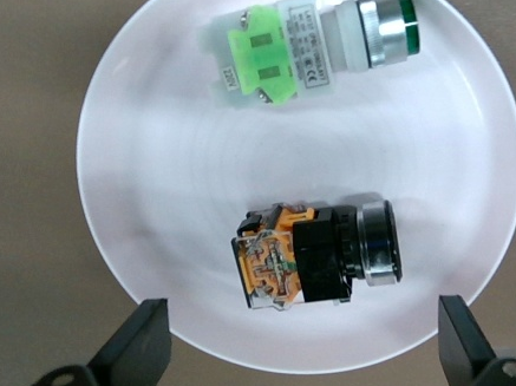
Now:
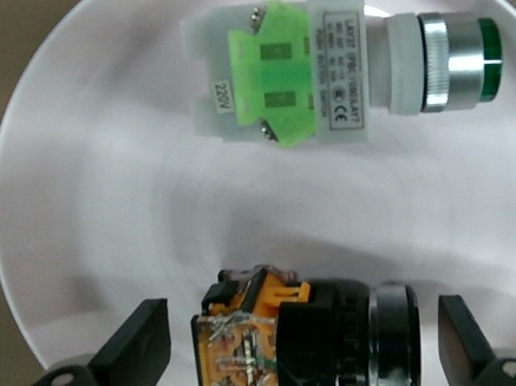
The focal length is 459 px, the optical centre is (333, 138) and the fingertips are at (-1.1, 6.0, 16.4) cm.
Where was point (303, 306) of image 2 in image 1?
[310, 222]
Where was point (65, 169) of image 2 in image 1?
[125, 152]
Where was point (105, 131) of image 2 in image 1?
[150, 118]
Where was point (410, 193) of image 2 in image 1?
[377, 131]
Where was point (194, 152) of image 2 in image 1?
[215, 122]
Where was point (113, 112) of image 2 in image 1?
[154, 103]
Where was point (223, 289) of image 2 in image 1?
[251, 220]
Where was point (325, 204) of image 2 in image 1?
[316, 149]
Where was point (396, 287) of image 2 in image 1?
[376, 202]
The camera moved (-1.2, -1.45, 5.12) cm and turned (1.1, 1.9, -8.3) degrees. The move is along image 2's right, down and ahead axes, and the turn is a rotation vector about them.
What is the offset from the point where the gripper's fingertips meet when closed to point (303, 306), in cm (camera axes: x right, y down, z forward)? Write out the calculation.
Match in image 1: (310, 222)
Lens distortion: small
Without the rotation = (310, 222) rotated by (-1.1, -1.9, 8.3) degrees = (282, 226)
Parallax in y = 226 - 306 = -80 px
Pixels from centre = 226 - 138 = 88 px
Depth = (focal length · move down - pixels from centre · move ahead) / parallax = (459 · (-1.45) - 88 · 5.12) / (-80) = (-665.55 - 450.56) / (-80) = -1116.11 / (-80) = 14.0 cm
Right of the camera = (x - centre x) · depth / focal length = (303 - 333) · 14.0 / 459 = -0.9 cm
Down from the camera = (y - centre y) · depth / focal length = (306 - 138) · 14.0 / 459 = 5.1 cm
Offset = (right, down, depth) - fingertips = (-0.9, 5.1, 14.0) - (-1.1, 6.0, 16.4) = (0.2, -0.9, -2.4) cm
Between the fingers? maybe
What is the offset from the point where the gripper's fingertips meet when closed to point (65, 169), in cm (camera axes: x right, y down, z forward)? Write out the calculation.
Match in image 1: (125, 152)
Lens distortion: small
Without the rotation = (125, 152) rotated by (-1.1, -1.9, 8.3) degrees = (106, 129)
Parallax in x = 106 - 65 = 41 px
Pixels from centre = 106 - 333 = -227 px
Depth = (focal length · move right - pixels from centre · move ahead) / parallax = (459 · (-1.2) - (-227) · 5.12) / 41 = (-550.8 - (-1162.24)) / 41 = 611.44 / 41 = 14.9 cm
Right of the camera = (x - centre x) · depth / focal length = (65 - 333) · 14.9 / 459 = -8.7 cm
Down from the camera = (y - centre y) · depth / focal length = (169 - 138) · 14.9 / 459 = 1.0 cm
Offset = (right, down, depth) - fingertips = (-8.7, 1.0, 14.9) - (-1.1, 6.0, 16.4) = (-7.6, -5.0, -1.5) cm
Between the fingers? no
